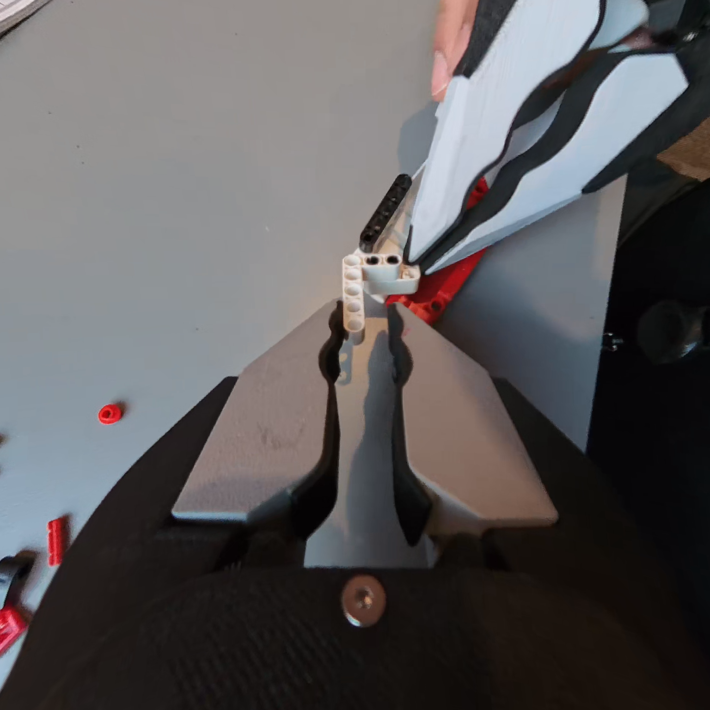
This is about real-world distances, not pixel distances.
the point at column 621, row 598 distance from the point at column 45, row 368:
19.7 centimetres
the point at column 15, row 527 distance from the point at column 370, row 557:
13.4 centimetres
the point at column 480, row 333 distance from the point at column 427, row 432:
10.9 centimetres
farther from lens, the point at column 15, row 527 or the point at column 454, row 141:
the point at column 15, row 527
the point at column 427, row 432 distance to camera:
8.0 centimetres
